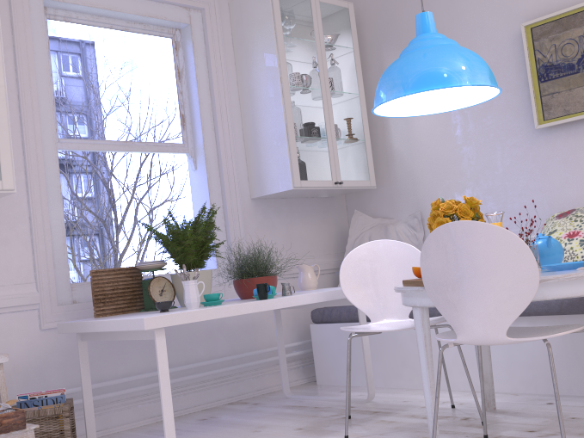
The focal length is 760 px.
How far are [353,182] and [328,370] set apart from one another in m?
1.24

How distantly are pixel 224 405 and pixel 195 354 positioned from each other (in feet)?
1.13

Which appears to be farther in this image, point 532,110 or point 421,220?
point 421,220

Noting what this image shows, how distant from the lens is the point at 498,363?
3.98 metres

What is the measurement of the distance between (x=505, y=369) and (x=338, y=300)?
3.04 ft

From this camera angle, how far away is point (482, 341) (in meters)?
2.57

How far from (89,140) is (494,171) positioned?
8.07 ft

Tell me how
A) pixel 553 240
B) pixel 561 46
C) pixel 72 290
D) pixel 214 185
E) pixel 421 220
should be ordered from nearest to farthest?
pixel 553 240, pixel 72 290, pixel 561 46, pixel 214 185, pixel 421 220

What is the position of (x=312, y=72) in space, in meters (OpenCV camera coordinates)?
(0.13, -0.95, 4.95)

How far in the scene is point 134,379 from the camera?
13.4 ft

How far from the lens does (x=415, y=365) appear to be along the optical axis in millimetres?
4341

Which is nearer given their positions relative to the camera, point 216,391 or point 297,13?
point 216,391

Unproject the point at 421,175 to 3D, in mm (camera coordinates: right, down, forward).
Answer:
(861, -293, 5167)

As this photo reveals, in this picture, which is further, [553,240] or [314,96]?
[314,96]

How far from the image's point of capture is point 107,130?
4426 mm

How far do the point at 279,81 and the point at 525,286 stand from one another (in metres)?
2.63

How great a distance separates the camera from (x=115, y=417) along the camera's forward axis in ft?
13.2

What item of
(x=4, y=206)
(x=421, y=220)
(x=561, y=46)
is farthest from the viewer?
(x=421, y=220)

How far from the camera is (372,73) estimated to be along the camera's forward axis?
5.42 meters

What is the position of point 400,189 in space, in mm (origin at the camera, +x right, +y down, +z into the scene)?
(741, -201, 5289)

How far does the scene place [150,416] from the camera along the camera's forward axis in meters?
4.16

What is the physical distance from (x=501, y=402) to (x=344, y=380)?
1.20 meters

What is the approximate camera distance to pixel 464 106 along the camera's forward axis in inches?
144
